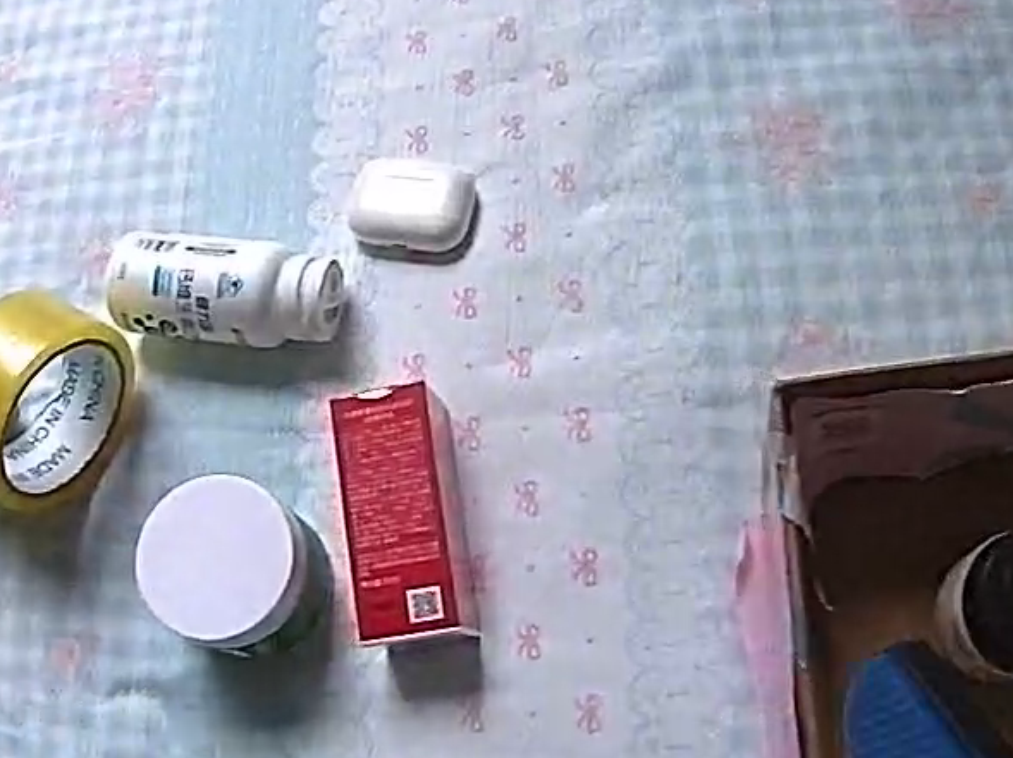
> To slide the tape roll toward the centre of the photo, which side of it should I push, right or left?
left
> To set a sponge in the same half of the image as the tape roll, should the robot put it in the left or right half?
left
